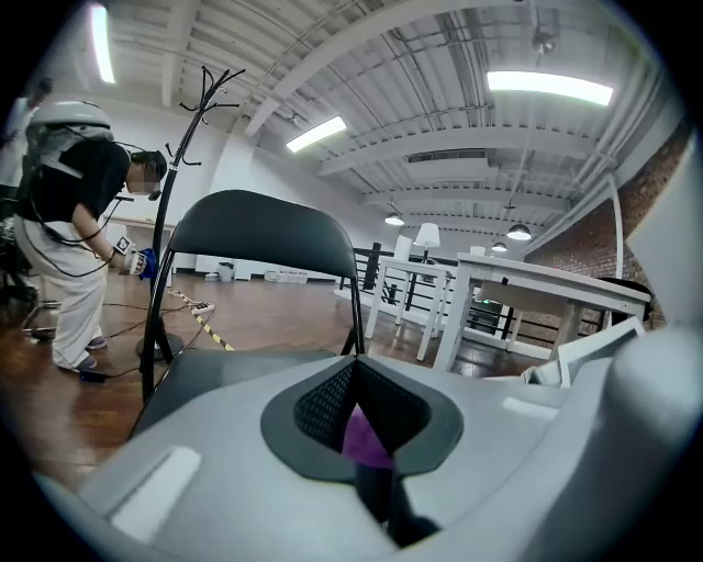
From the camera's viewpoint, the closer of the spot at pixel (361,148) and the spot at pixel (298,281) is the spot at pixel (361,148).
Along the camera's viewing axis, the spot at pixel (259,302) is 1.83 metres out.
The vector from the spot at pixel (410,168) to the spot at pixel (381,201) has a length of 1.62 metres.
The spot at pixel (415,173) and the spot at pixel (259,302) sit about 3.52 metres from each other.
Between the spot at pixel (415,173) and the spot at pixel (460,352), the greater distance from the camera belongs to the spot at pixel (415,173).
